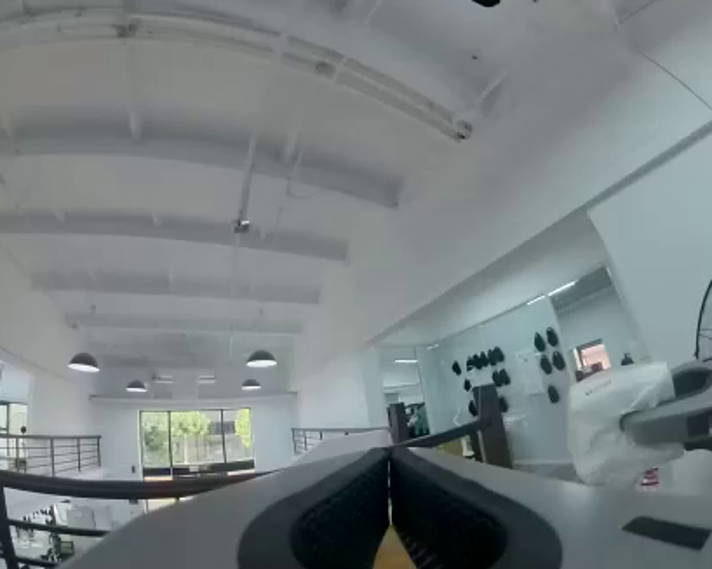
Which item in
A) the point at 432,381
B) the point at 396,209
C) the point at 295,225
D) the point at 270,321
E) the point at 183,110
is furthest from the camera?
the point at 270,321

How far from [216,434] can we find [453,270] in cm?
641.8

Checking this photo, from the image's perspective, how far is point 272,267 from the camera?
432.6cm

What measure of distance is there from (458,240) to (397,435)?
7.150 ft

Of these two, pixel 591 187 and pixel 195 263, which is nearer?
pixel 591 187

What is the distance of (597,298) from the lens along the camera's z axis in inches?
184.96

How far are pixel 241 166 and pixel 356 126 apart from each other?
112.5 centimetres

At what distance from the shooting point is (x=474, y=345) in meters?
3.941

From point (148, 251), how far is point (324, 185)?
2787 millimetres

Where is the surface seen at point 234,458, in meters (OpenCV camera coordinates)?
(-3.043, 4.065, 5.261)

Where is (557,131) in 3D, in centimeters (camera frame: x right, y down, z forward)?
(133.0, -110.4, 140.3)

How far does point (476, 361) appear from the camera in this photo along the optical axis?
12.627 ft

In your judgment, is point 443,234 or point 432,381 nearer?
point 443,234

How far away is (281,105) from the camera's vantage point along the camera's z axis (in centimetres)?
204.6

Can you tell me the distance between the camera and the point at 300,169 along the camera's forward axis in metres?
2.621

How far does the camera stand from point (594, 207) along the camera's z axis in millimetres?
1268

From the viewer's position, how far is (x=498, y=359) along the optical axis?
3489 mm

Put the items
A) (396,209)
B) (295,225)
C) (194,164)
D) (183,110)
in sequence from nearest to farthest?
(183,110) → (194,164) → (396,209) → (295,225)

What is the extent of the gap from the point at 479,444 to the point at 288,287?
4.294 meters

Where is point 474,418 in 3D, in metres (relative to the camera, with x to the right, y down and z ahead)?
(1.923, 2.172, 3.672)

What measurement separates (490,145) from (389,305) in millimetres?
1921

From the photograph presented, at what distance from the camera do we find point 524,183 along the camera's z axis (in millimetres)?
1635

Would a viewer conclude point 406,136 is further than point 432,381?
No
